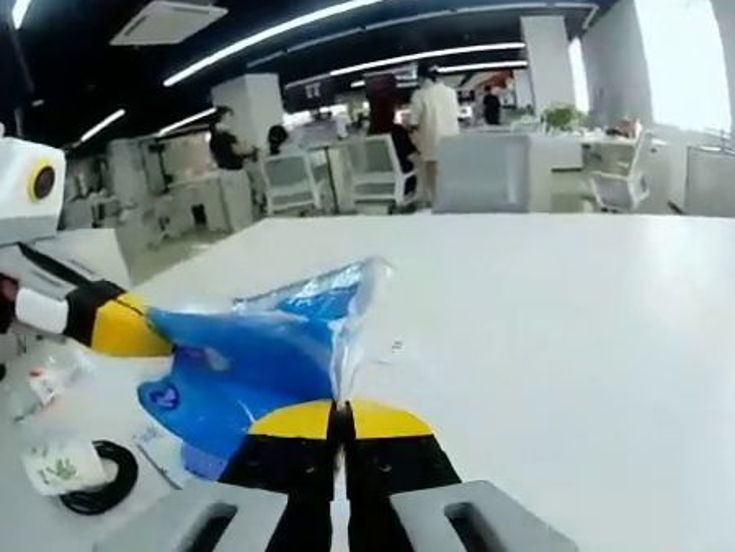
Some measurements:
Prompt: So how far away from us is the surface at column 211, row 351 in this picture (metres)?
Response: 0.158 m

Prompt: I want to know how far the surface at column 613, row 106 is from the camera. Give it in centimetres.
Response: 359.5 cm

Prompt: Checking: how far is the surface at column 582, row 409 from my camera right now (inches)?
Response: 11.0 in

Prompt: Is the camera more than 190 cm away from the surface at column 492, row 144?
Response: no

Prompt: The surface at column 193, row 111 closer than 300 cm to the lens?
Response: no

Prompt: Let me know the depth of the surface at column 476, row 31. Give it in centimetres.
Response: 446.4 cm

